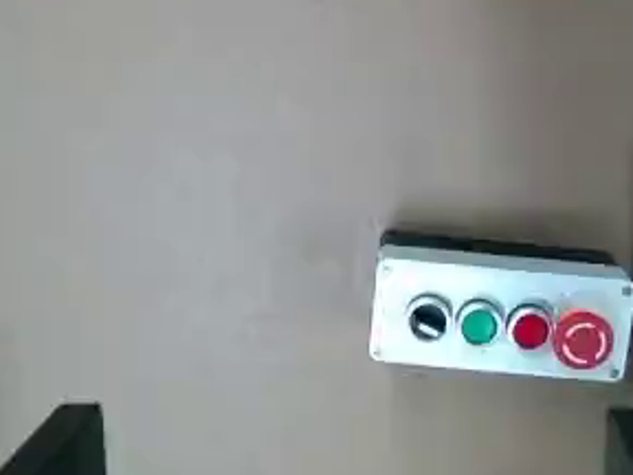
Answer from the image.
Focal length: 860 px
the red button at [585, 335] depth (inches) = 21.3
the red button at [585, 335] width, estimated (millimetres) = 36
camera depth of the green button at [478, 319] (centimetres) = 54.8
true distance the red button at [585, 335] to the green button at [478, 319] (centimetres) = 6.9
